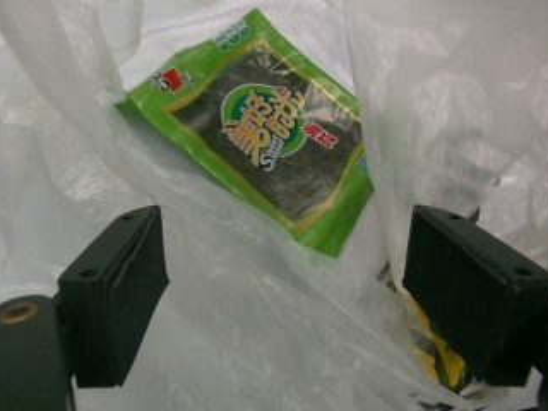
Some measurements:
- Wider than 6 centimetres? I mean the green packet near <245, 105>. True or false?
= true
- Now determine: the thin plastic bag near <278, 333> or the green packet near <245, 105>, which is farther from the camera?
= green packet
